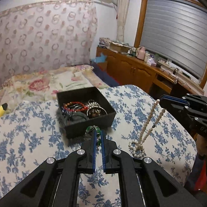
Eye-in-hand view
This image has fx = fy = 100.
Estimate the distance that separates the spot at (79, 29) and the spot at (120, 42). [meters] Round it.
0.9 meters
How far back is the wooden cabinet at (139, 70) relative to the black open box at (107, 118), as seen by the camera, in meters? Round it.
1.1 meters
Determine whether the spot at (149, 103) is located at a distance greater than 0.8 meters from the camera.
No
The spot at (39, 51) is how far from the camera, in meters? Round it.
1.4 meters
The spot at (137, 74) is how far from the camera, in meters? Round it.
1.4 meters
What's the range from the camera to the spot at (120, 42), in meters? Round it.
1.6 meters
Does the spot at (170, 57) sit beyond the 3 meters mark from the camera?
No
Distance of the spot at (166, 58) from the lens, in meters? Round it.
1.4 meters
